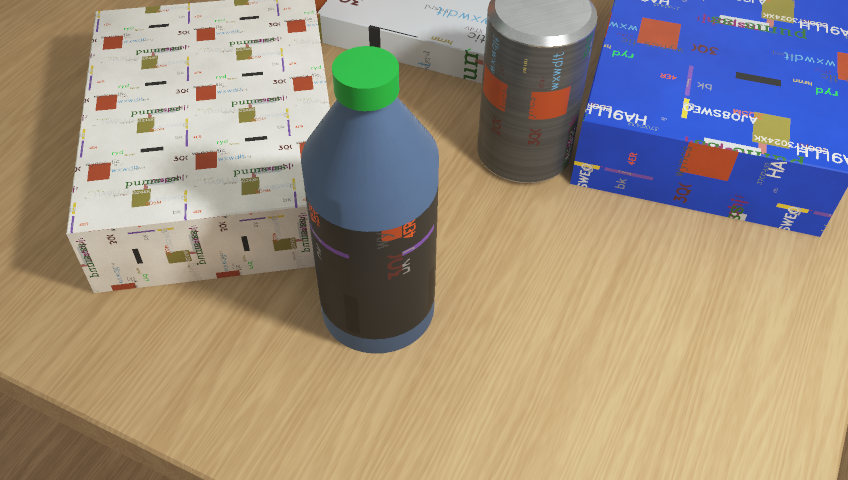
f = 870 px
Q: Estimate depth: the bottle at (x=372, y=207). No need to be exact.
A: 41 cm.
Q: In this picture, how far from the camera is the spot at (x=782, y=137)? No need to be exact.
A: 54 cm.
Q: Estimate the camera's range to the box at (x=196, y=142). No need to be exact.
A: 54 cm.
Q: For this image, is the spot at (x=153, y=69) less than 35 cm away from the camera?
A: No.
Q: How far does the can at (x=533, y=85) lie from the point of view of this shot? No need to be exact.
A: 53 cm.
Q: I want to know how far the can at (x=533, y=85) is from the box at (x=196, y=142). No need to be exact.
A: 21 cm.
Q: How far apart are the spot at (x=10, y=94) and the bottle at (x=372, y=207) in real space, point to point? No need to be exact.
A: 38 cm.
